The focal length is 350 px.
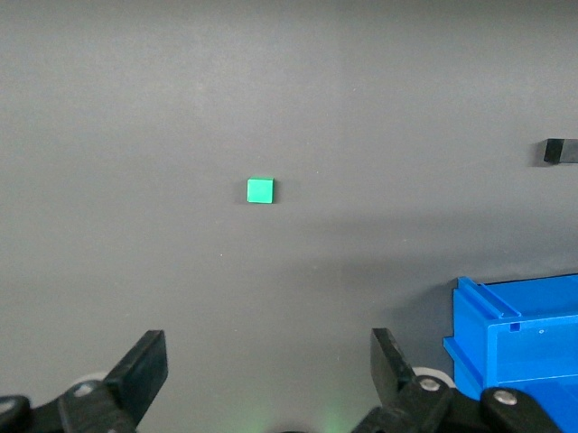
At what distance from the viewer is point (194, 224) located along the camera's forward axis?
0.58 m

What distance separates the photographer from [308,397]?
2.173ft

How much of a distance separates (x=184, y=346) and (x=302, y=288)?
24.4 centimetres

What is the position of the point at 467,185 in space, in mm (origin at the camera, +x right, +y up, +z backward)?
(283, 56, -561)

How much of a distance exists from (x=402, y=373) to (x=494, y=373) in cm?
45.9

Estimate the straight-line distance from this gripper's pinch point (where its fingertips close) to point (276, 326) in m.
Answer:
0.48

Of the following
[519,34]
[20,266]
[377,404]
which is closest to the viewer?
[519,34]

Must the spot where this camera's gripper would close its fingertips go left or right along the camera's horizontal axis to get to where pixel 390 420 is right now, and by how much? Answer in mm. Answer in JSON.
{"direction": "right", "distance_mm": 34}

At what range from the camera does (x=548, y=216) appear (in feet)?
1.88

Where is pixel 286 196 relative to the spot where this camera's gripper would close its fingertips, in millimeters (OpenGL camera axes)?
(2, 101, -404)

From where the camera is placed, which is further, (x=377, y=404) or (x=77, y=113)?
(x=377, y=404)

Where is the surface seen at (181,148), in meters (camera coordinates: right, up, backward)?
(-0.174, 0.114, -0.550)

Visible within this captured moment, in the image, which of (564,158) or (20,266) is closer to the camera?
(564,158)

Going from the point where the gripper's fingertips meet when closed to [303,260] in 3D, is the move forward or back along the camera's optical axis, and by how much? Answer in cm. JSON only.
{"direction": "forward", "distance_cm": 43.0}

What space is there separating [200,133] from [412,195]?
35.2 cm

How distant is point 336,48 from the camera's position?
0.51 meters

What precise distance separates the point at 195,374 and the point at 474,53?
715 mm

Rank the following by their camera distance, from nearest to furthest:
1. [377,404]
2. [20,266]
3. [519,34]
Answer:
[519,34]
[20,266]
[377,404]

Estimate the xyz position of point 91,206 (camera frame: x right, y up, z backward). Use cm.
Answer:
(-33.0, 2.4, -57.4)

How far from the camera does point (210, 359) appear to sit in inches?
25.35

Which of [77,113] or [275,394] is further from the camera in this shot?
[275,394]

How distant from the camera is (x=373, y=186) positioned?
0.56m

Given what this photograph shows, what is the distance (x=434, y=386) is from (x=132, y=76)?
573 mm

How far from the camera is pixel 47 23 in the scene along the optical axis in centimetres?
50.7

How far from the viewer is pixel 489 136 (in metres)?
0.54

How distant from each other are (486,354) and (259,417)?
434 millimetres

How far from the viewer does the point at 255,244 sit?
589 mm
